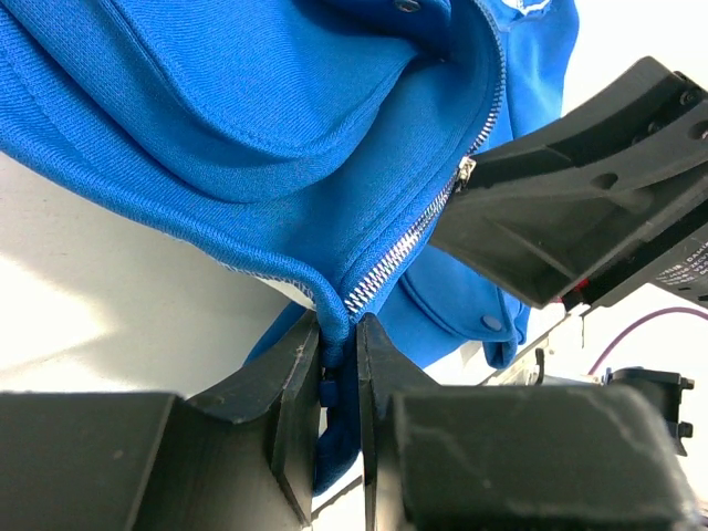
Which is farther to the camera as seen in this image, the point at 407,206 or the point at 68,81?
the point at 407,206

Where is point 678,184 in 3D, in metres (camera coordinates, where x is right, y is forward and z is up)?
(0.115, 0.153, 0.031)

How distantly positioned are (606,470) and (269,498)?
0.169ft

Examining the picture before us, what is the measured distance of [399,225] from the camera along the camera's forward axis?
0.487 ft

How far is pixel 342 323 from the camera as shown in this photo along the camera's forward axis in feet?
0.408

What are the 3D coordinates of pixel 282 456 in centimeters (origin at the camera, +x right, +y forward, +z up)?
(-1.2, 6.8, -2.9)

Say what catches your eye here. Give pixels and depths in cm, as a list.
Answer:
- silver zipper (422,227): 15.9 cm

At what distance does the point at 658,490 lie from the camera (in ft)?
0.097

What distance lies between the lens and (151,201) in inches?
4.64

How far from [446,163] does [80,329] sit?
142 mm

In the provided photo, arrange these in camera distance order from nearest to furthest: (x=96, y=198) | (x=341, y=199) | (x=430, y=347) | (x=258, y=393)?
(x=258, y=393), (x=96, y=198), (x=341, y=199), (x=430, y=347)

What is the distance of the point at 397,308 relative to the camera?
258mm

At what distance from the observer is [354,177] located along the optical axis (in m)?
0.156

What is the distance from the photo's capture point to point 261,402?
0.073 m

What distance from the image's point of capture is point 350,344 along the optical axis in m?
0.128

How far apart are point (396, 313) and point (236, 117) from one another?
157 mm

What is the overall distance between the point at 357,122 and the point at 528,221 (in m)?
0.082
